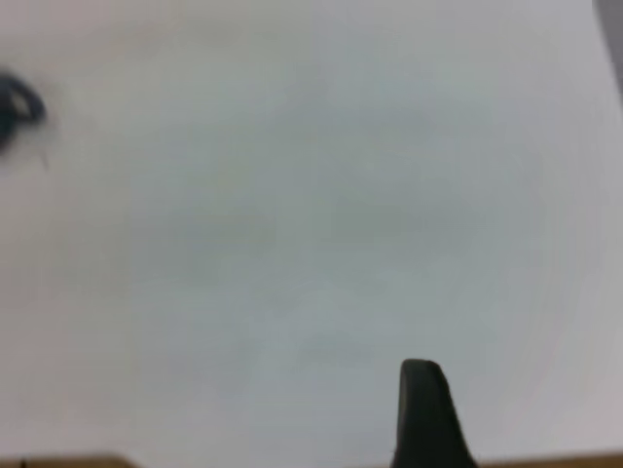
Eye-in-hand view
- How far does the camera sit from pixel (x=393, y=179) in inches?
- approximately 20.8 in
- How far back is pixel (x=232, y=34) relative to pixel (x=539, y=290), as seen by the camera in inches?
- approximately 3.9 in
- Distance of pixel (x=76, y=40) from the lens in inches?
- approximately 23.0 in
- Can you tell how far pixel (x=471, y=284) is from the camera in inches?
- approximately 19.3 in
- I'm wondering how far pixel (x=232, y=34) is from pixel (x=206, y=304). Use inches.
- approximately 10.9 in
